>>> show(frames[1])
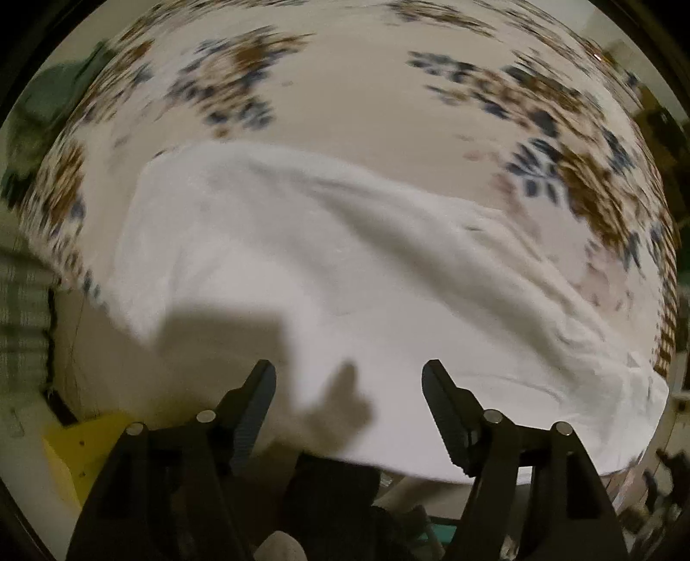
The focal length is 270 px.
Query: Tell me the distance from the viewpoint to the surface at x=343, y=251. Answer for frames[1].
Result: roughly 16.7 cm
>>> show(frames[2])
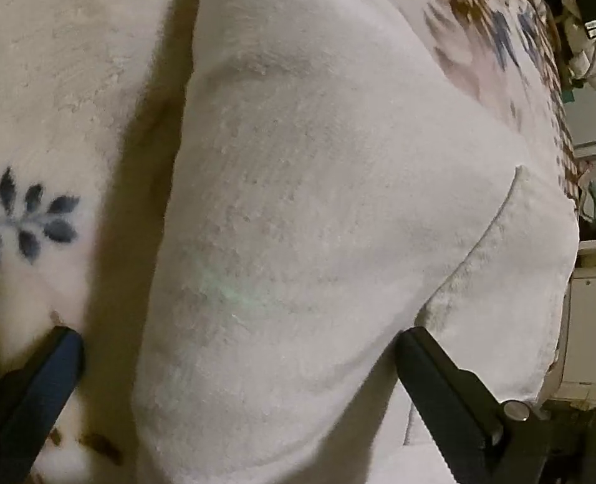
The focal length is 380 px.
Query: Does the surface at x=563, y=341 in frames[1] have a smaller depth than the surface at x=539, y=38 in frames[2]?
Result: yes
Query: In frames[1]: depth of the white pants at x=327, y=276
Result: roughly 16.5 cm
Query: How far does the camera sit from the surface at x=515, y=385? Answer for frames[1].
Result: roughly 16.2 cm
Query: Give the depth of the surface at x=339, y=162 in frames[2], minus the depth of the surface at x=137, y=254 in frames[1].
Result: -6.5 cm
